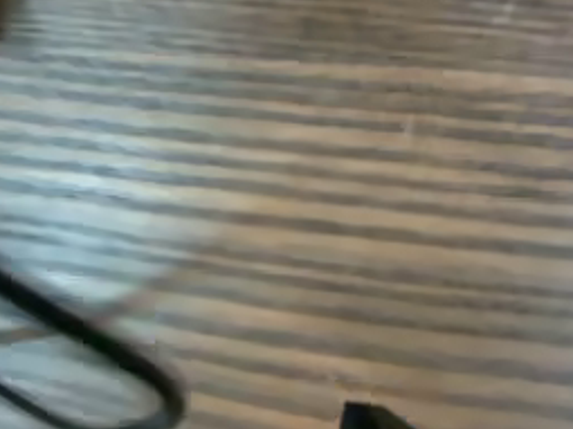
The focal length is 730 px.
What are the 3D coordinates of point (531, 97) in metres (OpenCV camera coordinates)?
(0.035, -0.017, 0.114)

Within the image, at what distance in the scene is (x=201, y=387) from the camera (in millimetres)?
157

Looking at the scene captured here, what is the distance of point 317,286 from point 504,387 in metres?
0.037

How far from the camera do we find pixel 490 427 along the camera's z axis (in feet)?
0.483

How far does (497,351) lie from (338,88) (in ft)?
0.183

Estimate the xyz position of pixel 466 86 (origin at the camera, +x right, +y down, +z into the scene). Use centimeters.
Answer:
(2.6, -1.9, 11.5)

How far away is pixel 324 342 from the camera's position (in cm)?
14.5

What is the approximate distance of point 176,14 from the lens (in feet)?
0.383

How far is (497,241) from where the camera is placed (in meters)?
0.127

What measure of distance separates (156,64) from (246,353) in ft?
0.204

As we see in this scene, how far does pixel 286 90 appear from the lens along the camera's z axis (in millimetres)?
120

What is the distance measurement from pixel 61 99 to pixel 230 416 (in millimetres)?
77

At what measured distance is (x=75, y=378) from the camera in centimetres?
16.4

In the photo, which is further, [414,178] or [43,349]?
[43,349]

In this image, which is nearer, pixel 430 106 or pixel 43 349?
pixel 430 106

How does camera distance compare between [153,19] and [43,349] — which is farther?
[43,349]

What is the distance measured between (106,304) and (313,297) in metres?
0.044

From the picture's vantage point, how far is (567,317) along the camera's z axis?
13.2 cm

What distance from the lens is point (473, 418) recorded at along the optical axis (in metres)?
0.147

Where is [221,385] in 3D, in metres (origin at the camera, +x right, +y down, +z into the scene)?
(-0.014, 0.036, 0.156)

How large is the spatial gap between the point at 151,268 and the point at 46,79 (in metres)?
0.043
